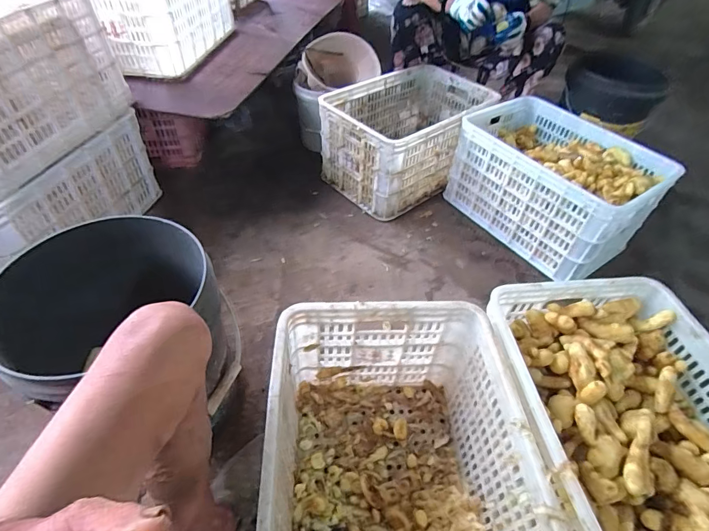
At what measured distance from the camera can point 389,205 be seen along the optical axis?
1.275m

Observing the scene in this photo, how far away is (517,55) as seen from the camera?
1.394 m

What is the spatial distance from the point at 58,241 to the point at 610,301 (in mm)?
1023

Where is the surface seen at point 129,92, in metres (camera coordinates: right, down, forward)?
(-0.656, -0.505, 1.154)

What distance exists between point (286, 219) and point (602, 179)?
0.943 meters

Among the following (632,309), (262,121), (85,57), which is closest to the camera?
(632,309)

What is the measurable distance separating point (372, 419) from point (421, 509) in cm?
18.6

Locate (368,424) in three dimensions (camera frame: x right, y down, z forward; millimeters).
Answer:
(29, 331, 827)

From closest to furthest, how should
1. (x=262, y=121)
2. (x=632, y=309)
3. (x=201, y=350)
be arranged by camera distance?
(x=201, y=350)
(x=632, y=309)
(x=262, y=121)

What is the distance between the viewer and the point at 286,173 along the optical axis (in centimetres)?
145.3

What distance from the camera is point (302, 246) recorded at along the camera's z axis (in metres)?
1.198

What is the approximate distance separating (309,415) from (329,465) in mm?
109

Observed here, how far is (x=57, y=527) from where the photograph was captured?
245 mm

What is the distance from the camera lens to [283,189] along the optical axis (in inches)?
54.56

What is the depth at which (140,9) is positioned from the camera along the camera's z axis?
1.153m

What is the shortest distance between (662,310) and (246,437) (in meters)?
0.840

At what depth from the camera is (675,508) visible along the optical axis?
1.960 feet

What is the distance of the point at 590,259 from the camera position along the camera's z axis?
1.085 meters

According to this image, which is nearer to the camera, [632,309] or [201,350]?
[201,350]

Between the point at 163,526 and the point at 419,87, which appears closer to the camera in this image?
the point at 163,526

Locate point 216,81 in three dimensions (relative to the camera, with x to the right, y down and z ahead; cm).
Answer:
(-45.3, -60.6, 130.3)

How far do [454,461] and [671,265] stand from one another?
1.006 meters

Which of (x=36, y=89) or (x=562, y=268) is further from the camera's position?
(x=562, y=268)
